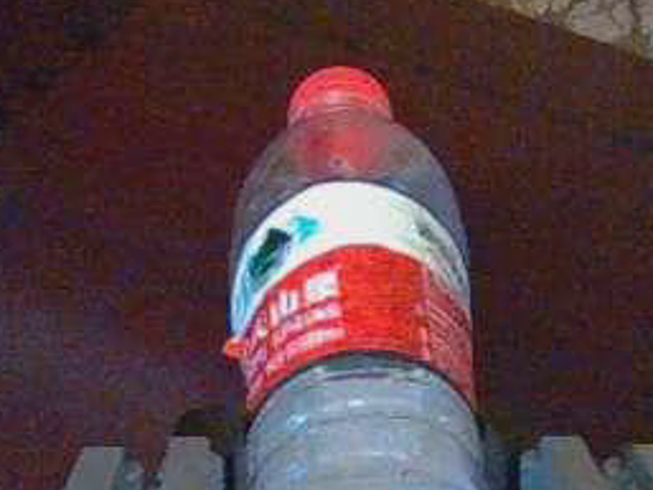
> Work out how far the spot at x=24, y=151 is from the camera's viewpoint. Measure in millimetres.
316 millimetres
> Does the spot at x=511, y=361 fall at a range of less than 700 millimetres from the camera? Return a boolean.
True
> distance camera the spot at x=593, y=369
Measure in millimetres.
297 millimetres
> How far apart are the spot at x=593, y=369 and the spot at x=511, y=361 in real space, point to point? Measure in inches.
1.0 inches
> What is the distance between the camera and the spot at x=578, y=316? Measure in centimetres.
31.2 centimetres
